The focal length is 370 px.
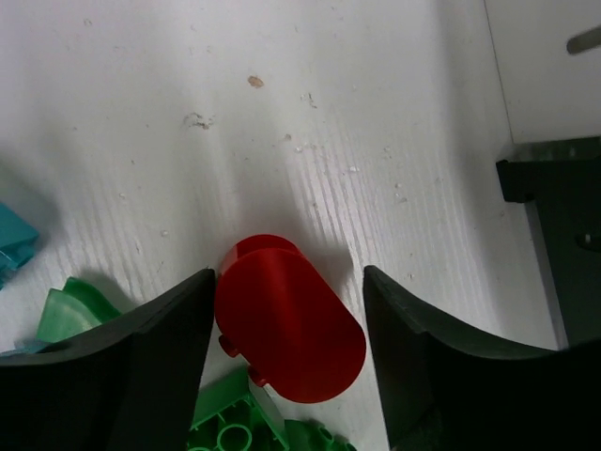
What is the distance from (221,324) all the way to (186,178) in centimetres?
5.8

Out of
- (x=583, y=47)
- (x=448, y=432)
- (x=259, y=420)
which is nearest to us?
(x=448, y=432)

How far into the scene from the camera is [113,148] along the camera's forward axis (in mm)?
139

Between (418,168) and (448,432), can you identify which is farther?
(418,168)

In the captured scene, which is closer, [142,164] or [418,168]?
[142,164]

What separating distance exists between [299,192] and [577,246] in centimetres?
11.1

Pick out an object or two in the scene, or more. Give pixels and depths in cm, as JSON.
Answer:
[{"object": "table", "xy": [311, 113], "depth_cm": 15.1}]

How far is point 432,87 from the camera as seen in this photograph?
15.9 centimetres

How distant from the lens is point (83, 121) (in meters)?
0.14

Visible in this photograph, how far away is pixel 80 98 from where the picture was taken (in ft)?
0.44

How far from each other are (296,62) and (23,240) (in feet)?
0.39

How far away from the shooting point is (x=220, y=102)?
0.14 meters

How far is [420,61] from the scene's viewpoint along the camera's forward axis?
0.16 meters

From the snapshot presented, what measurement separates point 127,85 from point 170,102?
0.053ft

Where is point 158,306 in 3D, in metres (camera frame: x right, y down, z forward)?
(-0.040, 0.022, 0.102)

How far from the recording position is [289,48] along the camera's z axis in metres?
0.15

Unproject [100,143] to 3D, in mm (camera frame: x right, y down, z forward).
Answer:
(-76, -32, 138)

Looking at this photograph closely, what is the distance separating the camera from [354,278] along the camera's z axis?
165mm
